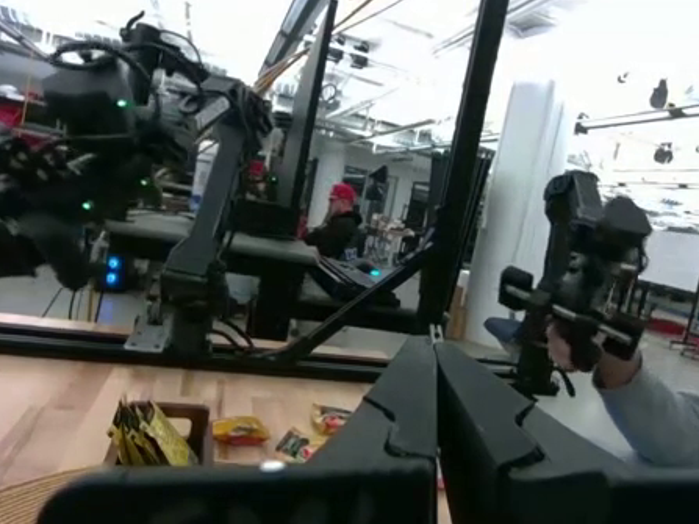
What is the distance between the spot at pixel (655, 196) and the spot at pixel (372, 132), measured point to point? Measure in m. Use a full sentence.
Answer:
The distance of the spot at pixel (655, 196) from the spot at pixel (372, 132) is about 2.70 m.
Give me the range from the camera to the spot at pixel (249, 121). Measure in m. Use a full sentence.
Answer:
Measured from the camera, the spot at pixel (249, 121) is 0.77 m away.
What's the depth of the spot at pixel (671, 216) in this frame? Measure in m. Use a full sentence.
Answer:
The distance from the camera to the spot at pixel (671, 216) is 4.44 m.
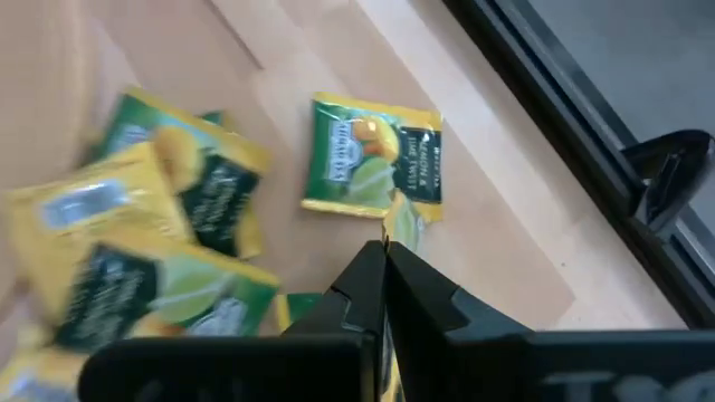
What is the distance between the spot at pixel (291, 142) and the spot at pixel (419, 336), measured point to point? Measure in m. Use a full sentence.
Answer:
The distance of the spot at pixel (291, 142) from the spot at pixel (419, 336) is about 0.14 m.
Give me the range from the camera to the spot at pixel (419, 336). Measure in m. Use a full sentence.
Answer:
Measured from the camera, the spot at pixel (419, 336) is 0.07 m away.
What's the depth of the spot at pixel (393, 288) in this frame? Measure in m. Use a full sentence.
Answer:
The distance from the camera to the spot at pixel (393, 288) is 0.09 m.
